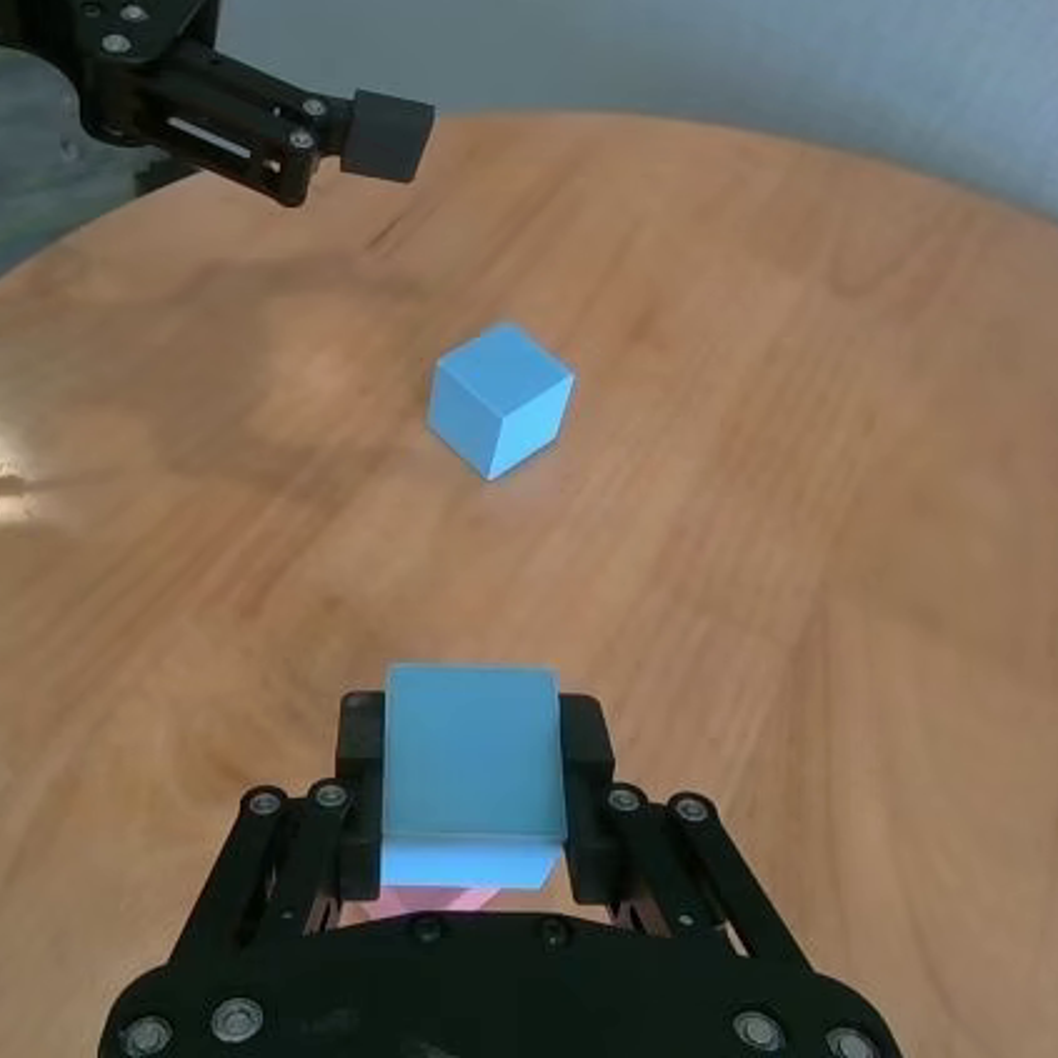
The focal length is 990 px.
Not the length, the width: how wide is the light blue block at pixel (503, 393)?
0.042 metres, roughly.
